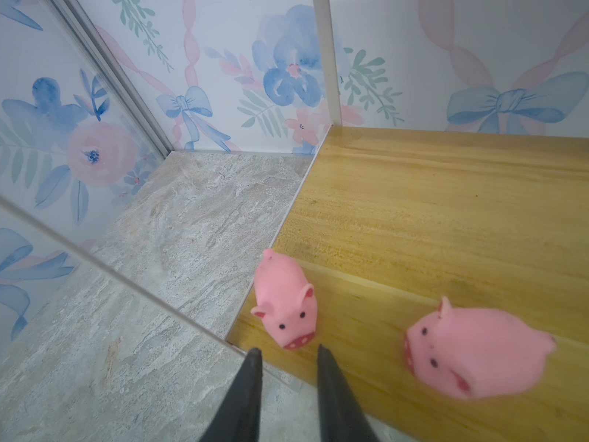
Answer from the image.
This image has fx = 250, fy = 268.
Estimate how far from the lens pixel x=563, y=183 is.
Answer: Around 15.5 cm.
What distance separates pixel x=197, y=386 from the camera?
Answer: 28.5 cm or so.
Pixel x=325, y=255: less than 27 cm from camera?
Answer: Yes
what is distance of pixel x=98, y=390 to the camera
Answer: About 30.5 cm.
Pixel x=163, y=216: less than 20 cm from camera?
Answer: No
